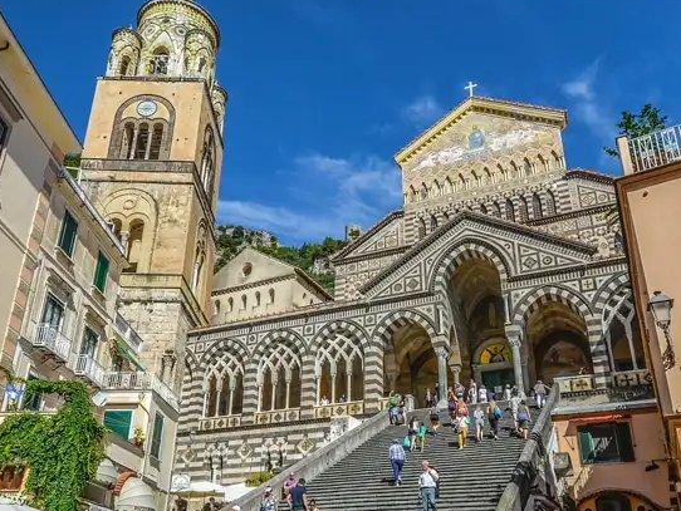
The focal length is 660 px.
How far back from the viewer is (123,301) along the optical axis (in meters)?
32.0

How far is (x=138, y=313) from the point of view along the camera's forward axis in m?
32.0

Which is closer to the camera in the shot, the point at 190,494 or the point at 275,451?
the point at 190,494

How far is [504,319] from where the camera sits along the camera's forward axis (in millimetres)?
29939

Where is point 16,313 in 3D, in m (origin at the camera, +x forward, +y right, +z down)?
(16.60, -7.94, 1.40)

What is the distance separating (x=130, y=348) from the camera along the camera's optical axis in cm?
2484

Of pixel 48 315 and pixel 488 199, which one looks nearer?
pixel 48 315

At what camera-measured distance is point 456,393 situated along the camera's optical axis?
2368 cm

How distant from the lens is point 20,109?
16727mm

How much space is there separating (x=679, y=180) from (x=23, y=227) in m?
15.2

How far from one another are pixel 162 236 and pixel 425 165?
15.5 m

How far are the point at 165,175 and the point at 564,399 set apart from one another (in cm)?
2328

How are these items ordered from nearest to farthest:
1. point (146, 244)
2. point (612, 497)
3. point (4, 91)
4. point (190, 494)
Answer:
point (4, 91) < point (612, 497) < point (190, 494) < point (146, 244)

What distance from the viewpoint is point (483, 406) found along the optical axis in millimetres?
22192

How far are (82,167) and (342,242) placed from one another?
36.7 metres

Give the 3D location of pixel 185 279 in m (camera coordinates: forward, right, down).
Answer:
(33.40, -7.74, 1.16)

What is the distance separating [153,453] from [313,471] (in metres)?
9.25

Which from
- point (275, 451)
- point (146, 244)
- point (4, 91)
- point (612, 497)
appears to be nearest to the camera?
point (4, 91)

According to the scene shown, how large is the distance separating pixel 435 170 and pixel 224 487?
21813mm

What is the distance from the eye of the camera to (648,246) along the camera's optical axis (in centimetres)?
1181

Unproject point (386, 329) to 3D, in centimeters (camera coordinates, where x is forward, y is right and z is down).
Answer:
(2894, 202, 321)

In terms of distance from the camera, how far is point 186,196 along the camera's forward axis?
3493 centimetres
